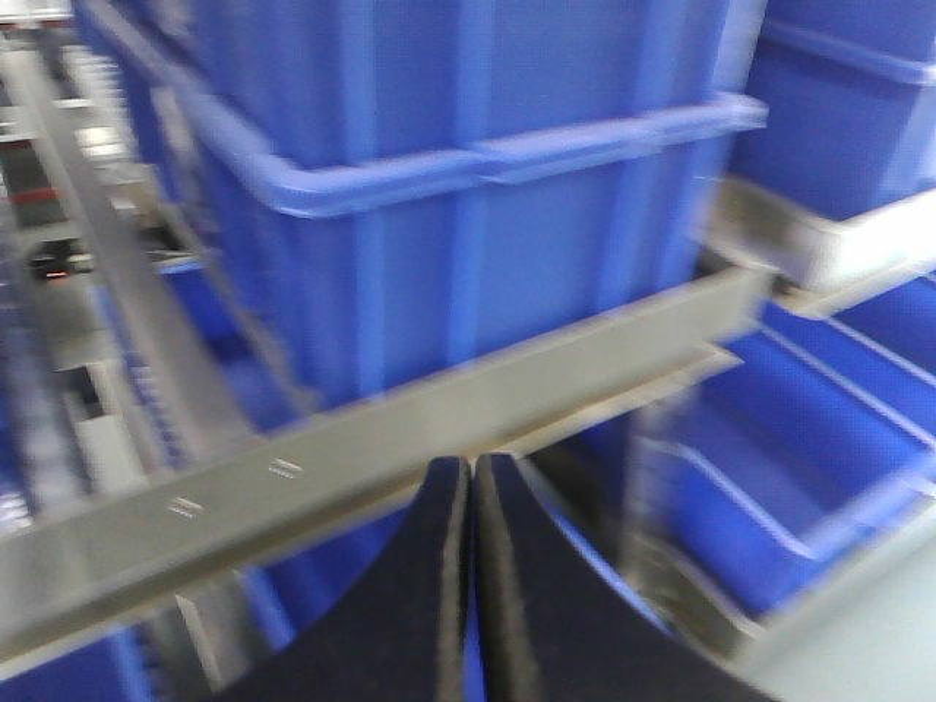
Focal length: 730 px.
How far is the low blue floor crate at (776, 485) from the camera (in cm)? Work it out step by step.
Real span: about 35.4 cm
Endpoints: (709, 574), (854, 384)
Span in the image = sqrt((854 - 709)^2 + (574 - 384)^2) = 239 px
Distance = focal length * real span / span in the image = 730 * 35.4 / 239 = 108.1 cm
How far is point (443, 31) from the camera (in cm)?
38.4
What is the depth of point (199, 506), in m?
0.43
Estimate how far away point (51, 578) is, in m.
0.40
